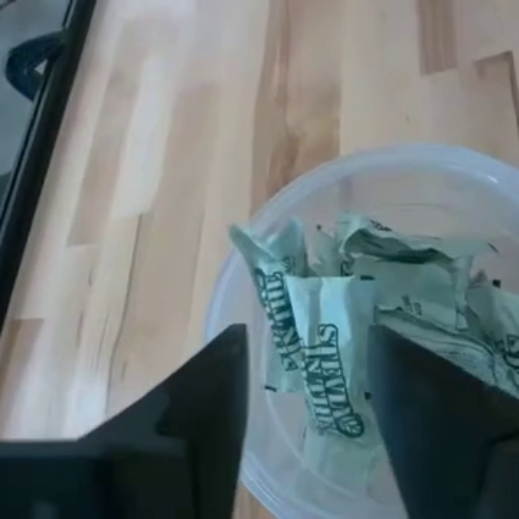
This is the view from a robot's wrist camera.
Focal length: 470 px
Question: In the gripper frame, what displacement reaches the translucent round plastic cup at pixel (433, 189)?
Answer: Right: 1.5 in, then up: 1.2 in, then forward: 1.4 in

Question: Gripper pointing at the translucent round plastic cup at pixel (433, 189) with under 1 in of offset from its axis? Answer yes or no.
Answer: No

